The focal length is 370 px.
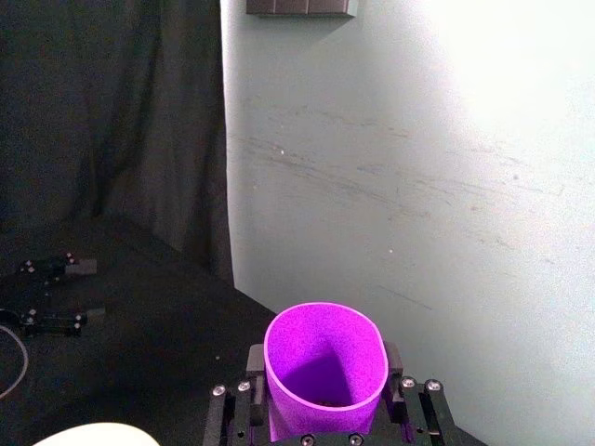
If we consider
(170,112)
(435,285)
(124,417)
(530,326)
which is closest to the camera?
(124,417)

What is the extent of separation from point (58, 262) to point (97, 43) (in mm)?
537

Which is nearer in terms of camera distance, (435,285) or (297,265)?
(435,285)

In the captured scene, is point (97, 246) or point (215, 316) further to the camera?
point (97, 246)

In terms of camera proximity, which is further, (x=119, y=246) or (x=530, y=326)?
(x=119, y=246)

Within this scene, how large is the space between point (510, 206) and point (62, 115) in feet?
2.903

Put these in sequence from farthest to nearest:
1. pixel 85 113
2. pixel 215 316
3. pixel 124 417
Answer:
pixel 85 113
pixel 215 316
pixel 124 417

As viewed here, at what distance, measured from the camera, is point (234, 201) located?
1.060 meters

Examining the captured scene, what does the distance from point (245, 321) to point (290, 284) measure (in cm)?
43.6

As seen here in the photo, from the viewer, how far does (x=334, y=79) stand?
0.763m

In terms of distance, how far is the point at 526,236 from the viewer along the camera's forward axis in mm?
608

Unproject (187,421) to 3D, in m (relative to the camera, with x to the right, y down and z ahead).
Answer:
(-0.125, 0.227, 0.415)

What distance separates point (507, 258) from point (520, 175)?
14.7 cm

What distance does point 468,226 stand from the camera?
0.663m

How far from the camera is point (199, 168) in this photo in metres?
0.947

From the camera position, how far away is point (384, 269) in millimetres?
798

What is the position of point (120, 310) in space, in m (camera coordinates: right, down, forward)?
(-0.277, 0.137, 0.571)

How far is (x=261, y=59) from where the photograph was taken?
87.1 cm

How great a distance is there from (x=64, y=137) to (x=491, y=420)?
1.064 metres

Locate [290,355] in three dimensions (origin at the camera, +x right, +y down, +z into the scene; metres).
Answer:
(-0.003, 0.059, 0.164)

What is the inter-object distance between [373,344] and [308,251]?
0.775m

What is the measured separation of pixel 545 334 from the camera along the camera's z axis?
627 mm

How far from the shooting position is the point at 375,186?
76.2 centimetres
